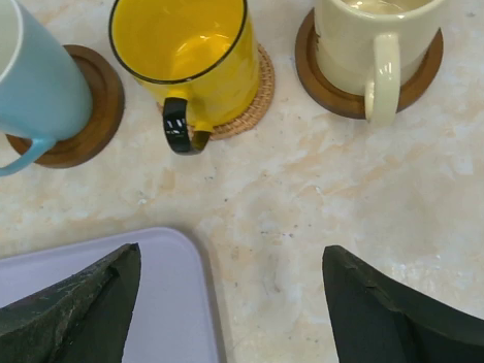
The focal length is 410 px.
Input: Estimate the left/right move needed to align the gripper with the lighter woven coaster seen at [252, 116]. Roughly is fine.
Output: 13 millimetres to the right.
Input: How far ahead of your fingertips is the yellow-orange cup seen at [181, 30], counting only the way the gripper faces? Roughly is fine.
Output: 216 millimetres.
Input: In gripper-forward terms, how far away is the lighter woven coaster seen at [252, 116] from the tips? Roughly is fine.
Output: 170 millimetres.
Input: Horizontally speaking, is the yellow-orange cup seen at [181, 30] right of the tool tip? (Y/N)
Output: N.
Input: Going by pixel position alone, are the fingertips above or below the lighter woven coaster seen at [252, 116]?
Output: Below.
